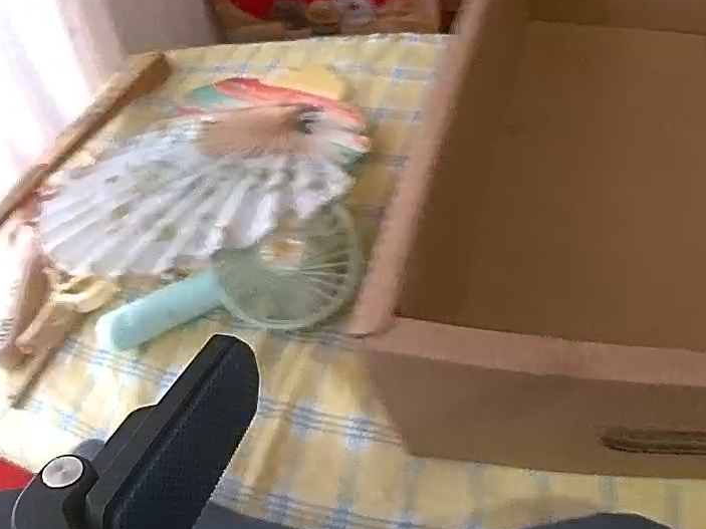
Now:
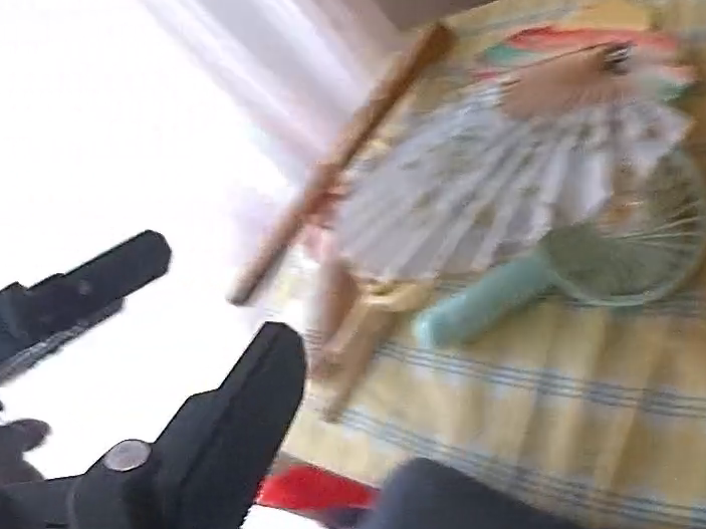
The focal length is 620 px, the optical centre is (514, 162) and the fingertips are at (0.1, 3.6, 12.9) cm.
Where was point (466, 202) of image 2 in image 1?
[154, 218]
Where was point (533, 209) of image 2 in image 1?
[209, 231]
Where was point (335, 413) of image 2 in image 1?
[21, 399]
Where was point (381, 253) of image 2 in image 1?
[76, 251]
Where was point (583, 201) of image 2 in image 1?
[250, 230]
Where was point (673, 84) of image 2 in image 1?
[349, 150]
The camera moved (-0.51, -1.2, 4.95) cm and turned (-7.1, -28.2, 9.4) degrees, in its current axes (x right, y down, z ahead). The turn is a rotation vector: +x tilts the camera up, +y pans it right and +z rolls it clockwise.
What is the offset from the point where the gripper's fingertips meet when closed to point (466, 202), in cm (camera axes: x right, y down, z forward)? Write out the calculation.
In image 1: (154, 218)
Lens distortion: too large to triangulate
Depth ≈ 29.6 cm
Right of the camera = (x − centre x) × depth / focal length = (466 − 514) × 29.6 / 620 = -2.3 cm
Down from the camera = (y − centre y) × depth / focal length = (202 − 162) × 29.6 / 620 = 1.9 cm
From the fingertips = (right, down, depth) − fingertips = (-2.3, 1.9, 29.6) − (0.1, 3.6, 12.9) = (-2.4, -1.7, 16.7) cm
Between the fingers? no
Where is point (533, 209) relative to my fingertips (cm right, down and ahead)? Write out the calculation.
In image 1: (209, 231)
Lens distortion: too large to triangulate
Depth ≈ 26.2 cm
Right of the camera = (x − centre x) × depth / focal length = (533 − 514) × 26.2 / 620 = 0.8 cm
Down from the camera = (y − centre y) × depth / focal length = (209 − 162) × 26.2 / 620 = 2.0 cm
From the fingertips = (right, down, depth) − fingertips = (0.8, 2.0, 26.2) − (0.1, 3.6, 12.9) = (0.7, -1.6, 13.3) cm
Between the fingers? no
